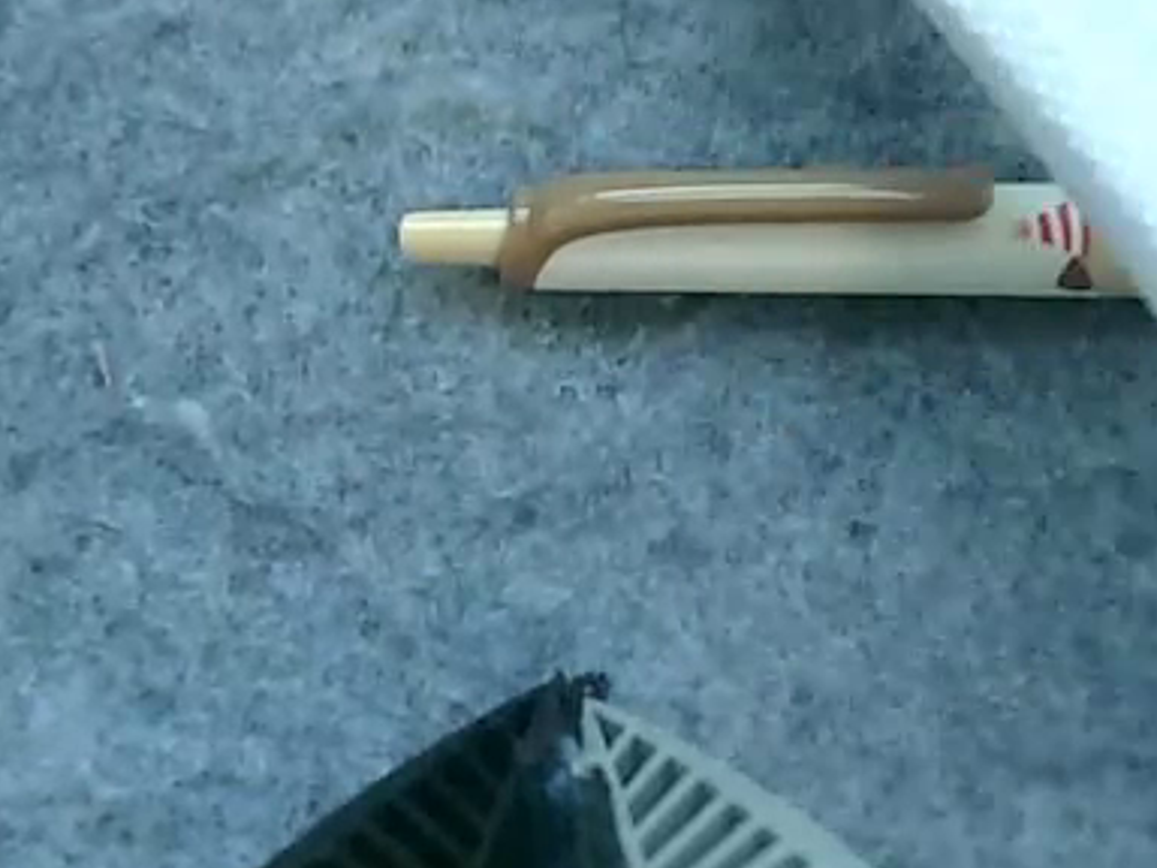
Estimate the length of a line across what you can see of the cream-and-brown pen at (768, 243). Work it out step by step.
Actual span ≈ 1.5 cm
Edge pixels: (768, 294), (769, 171)
Span in pixels = √((769 − 768)² + (294 − 171)²) = 123 px
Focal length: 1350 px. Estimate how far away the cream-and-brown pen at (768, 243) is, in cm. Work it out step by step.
Distance = focal length × actual span ÷ span in pixels = 1350 × 1.5 ÷ 123 = 16.5 cm
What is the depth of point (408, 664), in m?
0.176
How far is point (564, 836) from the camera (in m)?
0.127
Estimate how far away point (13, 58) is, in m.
0.194
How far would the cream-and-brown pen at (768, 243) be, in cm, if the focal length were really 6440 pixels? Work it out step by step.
Distance = focal length × actual span ÷ span in pixels = 6440 × 1.5 ÷ 123 = 78.5 cm
